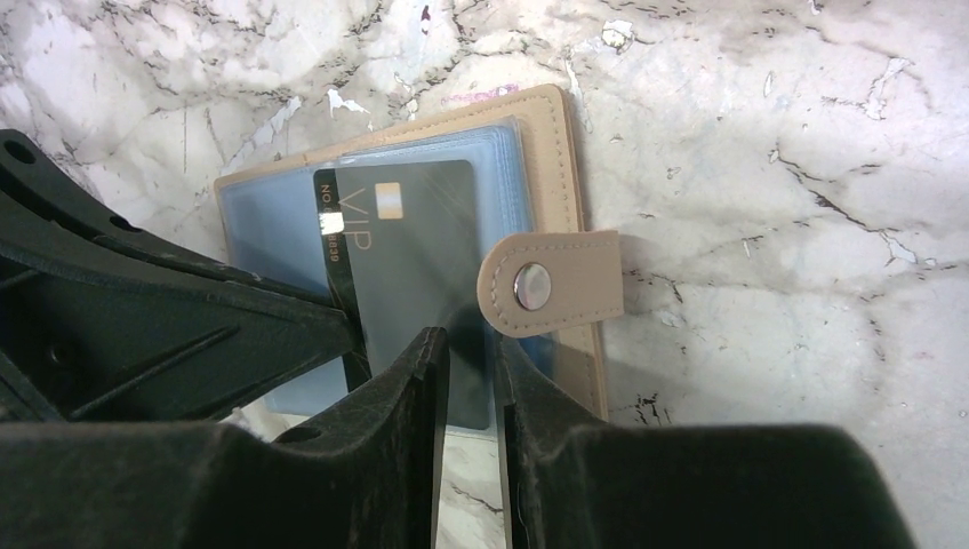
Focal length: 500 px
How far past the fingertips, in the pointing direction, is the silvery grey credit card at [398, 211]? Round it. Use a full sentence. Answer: The silvery grey credit card at [398, 211] lies ahead of the gripper tips, along the gripper axis, by 0.03 meters.
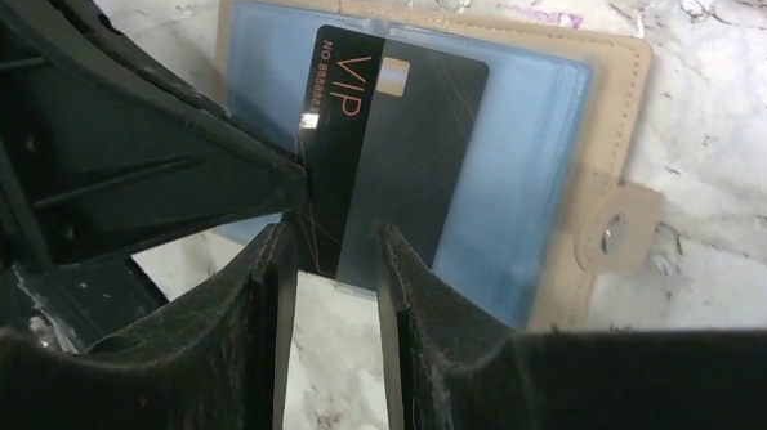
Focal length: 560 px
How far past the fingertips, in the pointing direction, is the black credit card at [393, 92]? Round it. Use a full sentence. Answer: The black credit card at [393, 92] lies ahead of the gripper tips, along the gripper axis, by 0.05 meters.
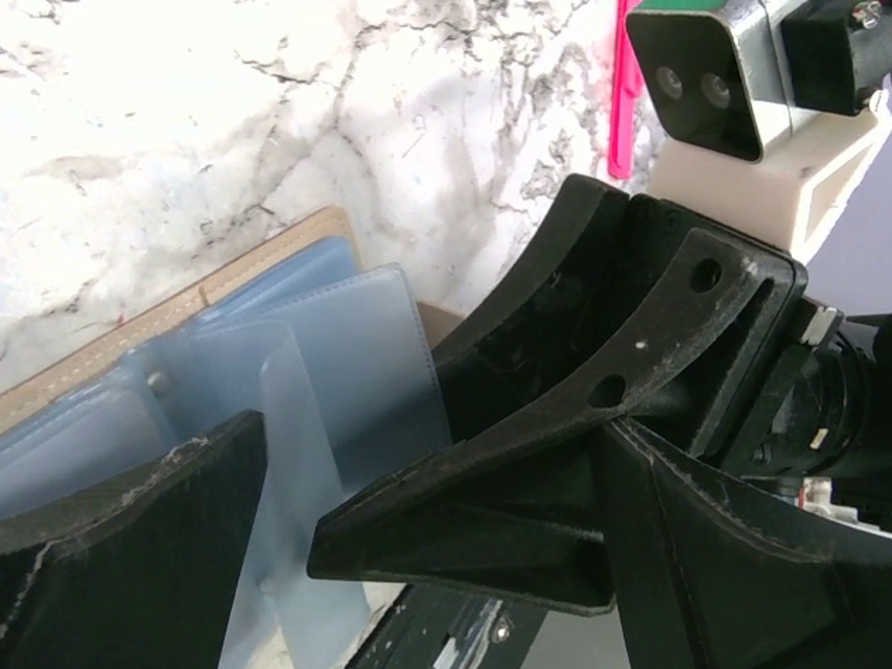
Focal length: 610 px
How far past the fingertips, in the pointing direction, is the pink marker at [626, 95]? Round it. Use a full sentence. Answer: The pink marker at [626, 95] lies ahead of the gripper tips, along the gripper axis, by 0.31 meters.
